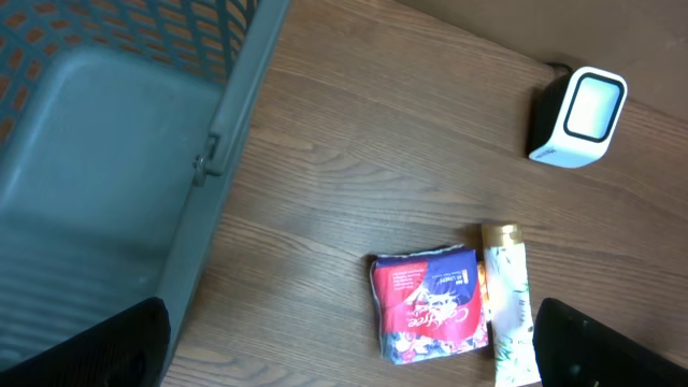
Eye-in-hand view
For this image, determine the depth of the surface at (621, 203).
1: 0.069 m 2: 0.549 m 3: 0.138 m 4: 0.275 m
Answer:
2
camera to the surface at (385, 297) distance pls
1: 0.741 m 2: 0.410 m
Answer:
2
Tell me the distance from the viewpoint to the surface at (114, 77).
1: 0.115 m 2: 0.408 m 3: 0.217 m 4: 0.769 m
Answer:
2
Does the camera see the surface at (655, 18) from a shorter distance than the surface at (641, 268)?
1: No 2: Yes
Answer:
2
Say how far the surface at (621, 203) is from the surface at (168, 194).
1: 0.342 m 2: 0.662 m
Answer:
2
Tell me how far into the scene the surface at (271, 268) sits, measured from the camera.
1: 0.440 m 2: 0.309 m 3: 0.626 m 4: 0.217 m
Answer:
1
The surface at (385, 297) from the surface at (114, 77), distance?
1: 0.262 m 2: 0.411 m
Answer:
2
how far away is the surface at (168, 194) from the camera in this shot
1: 0.405 m 2: 0.207 m
Answer:
1
